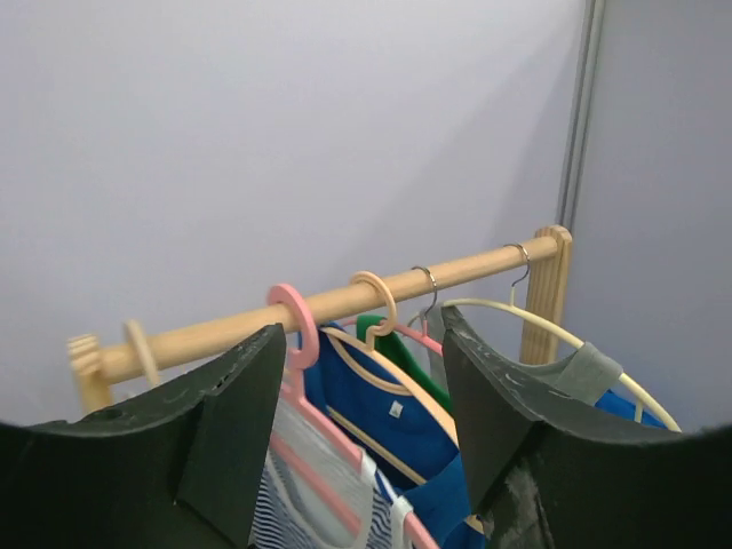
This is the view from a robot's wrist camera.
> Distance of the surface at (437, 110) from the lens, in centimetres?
72.0
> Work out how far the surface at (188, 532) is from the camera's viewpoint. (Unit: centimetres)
7.5
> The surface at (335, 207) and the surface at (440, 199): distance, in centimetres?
21.3
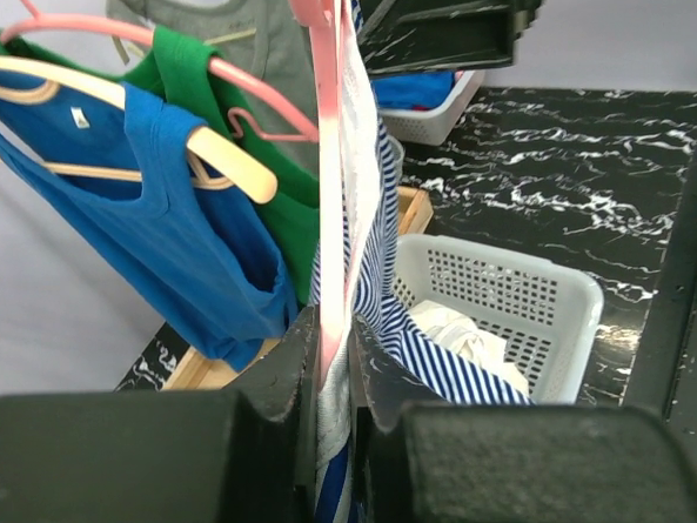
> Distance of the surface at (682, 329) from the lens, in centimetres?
53.2
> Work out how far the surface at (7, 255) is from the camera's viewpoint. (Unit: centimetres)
59.5
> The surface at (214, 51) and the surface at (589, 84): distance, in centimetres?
71.6
